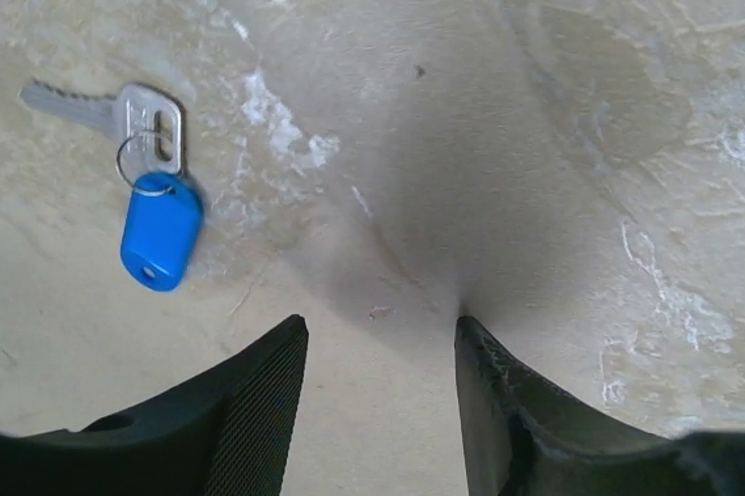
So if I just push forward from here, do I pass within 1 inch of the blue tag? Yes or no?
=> no
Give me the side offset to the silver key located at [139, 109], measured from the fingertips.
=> 2.7 inches to the left
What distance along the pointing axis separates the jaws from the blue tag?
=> 1.1 inches
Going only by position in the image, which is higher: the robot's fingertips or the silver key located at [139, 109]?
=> the silver key located at [139, 109]
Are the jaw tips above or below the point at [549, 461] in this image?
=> above
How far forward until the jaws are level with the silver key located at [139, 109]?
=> 1.7 inches
